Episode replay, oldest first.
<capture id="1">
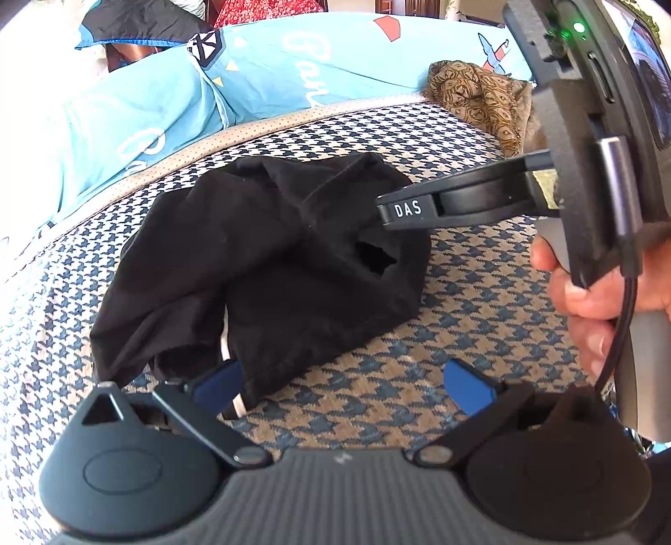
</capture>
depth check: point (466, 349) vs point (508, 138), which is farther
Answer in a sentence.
I'd go with point (508, 138).
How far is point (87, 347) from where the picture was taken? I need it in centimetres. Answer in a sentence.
Its depth is about 21 cm.
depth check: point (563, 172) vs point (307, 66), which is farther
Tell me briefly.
Point (307, 66).
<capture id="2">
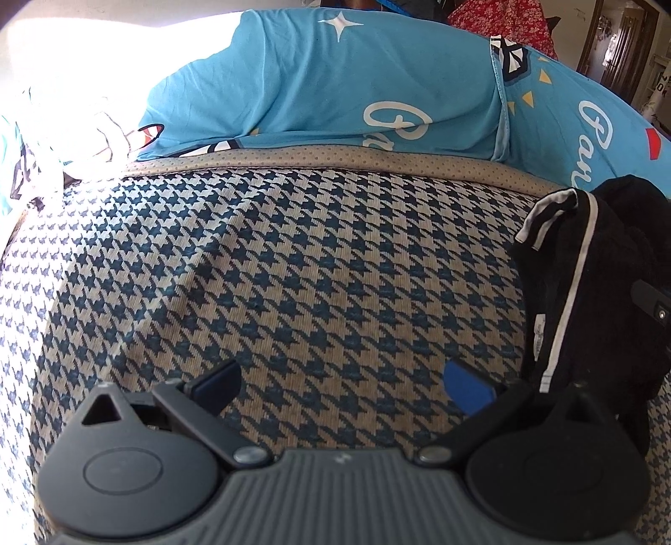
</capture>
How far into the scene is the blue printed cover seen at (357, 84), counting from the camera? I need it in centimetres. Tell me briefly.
About 29 cm.
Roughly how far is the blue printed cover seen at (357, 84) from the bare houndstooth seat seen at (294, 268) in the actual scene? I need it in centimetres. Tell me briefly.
About 22 cm.
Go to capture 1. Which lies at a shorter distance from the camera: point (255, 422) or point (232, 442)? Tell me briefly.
Looks like point (232, 442).
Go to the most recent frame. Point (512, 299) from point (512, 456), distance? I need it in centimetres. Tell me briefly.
About 22 cm.
